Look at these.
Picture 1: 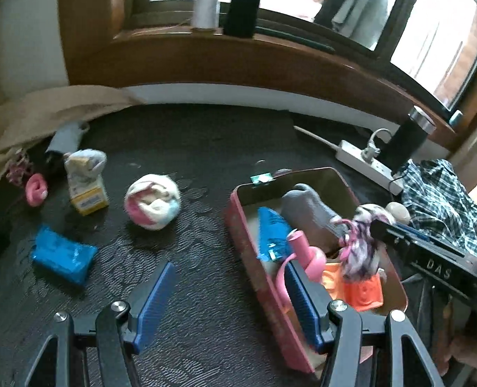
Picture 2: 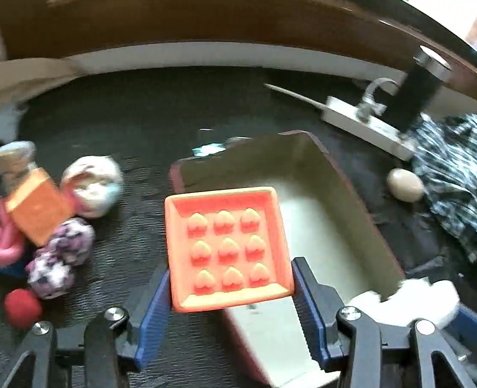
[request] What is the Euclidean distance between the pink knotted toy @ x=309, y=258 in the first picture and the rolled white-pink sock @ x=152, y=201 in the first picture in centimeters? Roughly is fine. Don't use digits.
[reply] Eighteen centimetres.
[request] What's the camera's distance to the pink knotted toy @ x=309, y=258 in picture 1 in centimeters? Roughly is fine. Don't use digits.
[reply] Eighteen centimetres.
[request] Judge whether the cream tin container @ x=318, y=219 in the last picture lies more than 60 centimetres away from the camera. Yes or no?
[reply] No.
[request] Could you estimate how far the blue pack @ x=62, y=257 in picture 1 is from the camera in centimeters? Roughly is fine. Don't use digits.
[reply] Eighteen centimetres.
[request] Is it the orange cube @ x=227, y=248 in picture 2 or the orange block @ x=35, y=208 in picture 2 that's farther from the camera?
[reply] The orange block.
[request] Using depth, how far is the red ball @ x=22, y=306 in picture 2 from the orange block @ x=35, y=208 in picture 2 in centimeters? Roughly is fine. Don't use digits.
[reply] Ten centimetres.
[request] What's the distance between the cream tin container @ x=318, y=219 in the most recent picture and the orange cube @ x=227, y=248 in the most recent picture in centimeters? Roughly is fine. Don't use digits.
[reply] Twenty-three centimetres.
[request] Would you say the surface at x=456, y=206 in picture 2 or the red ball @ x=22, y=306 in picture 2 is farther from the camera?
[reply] The surface at x=456, y=206 in picture 2.
